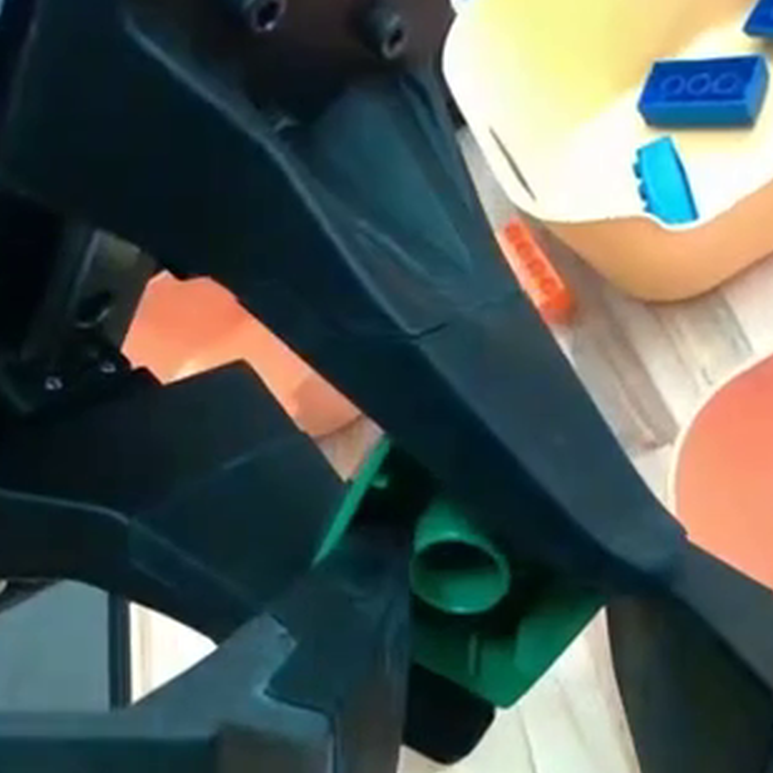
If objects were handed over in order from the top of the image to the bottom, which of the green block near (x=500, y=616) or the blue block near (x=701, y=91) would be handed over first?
The blue block.

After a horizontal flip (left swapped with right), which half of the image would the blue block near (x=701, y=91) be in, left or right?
Left.

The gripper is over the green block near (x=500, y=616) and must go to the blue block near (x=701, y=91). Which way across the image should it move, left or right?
Right.

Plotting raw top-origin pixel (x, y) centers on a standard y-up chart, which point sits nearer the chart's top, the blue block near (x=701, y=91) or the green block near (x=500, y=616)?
The green block.

